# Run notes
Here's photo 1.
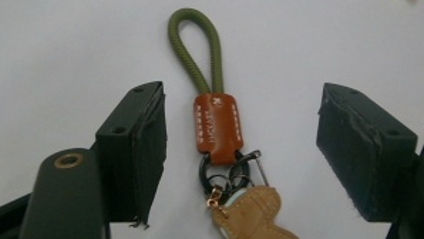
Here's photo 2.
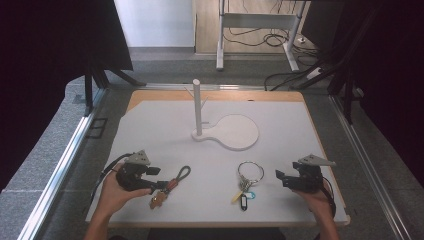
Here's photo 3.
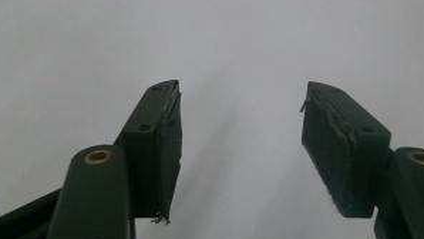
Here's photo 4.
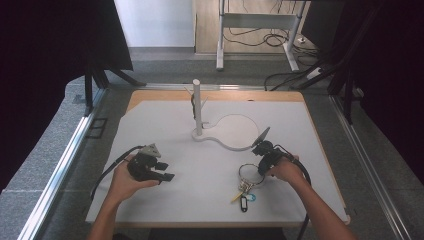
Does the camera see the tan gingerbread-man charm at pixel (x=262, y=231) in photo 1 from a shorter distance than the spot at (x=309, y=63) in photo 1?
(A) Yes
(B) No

A

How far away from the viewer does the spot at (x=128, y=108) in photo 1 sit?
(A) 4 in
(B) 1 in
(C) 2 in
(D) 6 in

A

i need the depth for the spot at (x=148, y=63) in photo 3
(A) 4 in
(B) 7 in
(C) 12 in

B

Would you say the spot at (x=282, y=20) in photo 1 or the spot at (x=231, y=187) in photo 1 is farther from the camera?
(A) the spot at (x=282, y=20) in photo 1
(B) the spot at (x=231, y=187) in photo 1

A

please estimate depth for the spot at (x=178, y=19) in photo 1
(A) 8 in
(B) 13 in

A

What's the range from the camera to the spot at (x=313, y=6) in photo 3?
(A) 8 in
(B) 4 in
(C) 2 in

A

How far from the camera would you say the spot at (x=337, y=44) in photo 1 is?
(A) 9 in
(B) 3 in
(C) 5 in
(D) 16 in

A

